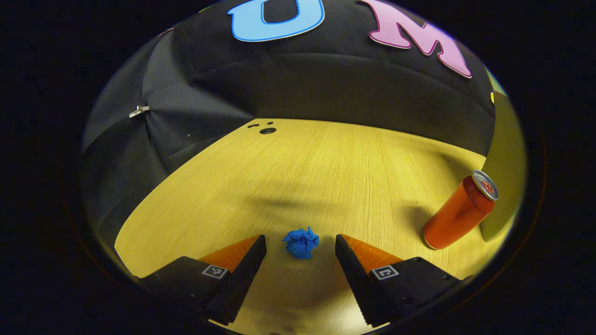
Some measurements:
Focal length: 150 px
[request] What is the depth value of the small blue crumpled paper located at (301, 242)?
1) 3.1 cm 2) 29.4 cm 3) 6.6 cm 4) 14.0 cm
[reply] 4)
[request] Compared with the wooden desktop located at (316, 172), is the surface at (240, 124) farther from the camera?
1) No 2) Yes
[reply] 2)
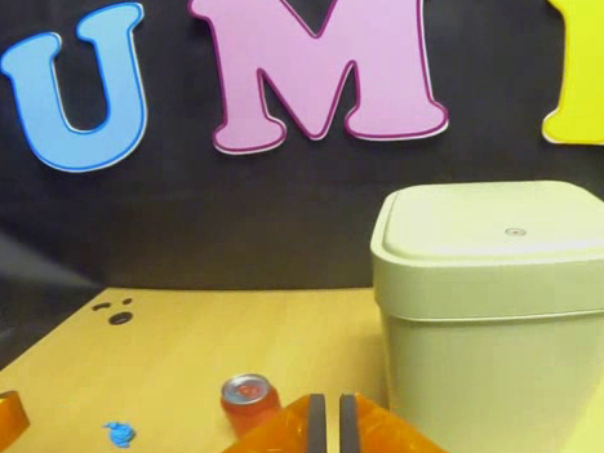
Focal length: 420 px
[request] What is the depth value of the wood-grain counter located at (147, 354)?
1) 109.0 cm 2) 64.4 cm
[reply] 2)
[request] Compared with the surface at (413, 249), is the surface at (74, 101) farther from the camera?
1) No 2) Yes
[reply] 2)
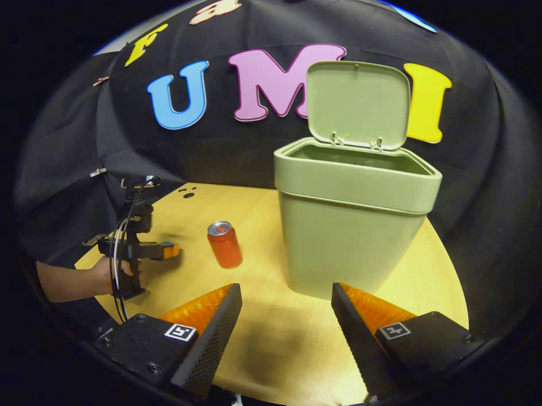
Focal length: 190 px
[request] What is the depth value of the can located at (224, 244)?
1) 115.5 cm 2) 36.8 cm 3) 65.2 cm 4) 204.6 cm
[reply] 2)
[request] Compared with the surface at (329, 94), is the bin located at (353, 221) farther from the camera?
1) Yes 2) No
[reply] 2)
